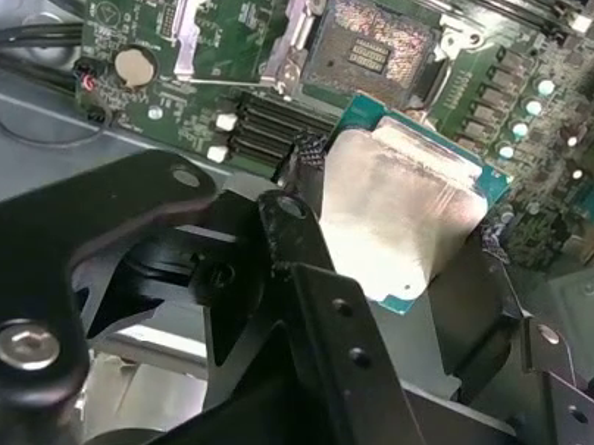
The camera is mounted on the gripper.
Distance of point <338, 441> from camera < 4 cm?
no
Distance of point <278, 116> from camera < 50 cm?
yes
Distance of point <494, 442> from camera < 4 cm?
no
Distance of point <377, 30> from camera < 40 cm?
yes
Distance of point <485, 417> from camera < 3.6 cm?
no
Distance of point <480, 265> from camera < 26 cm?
yes
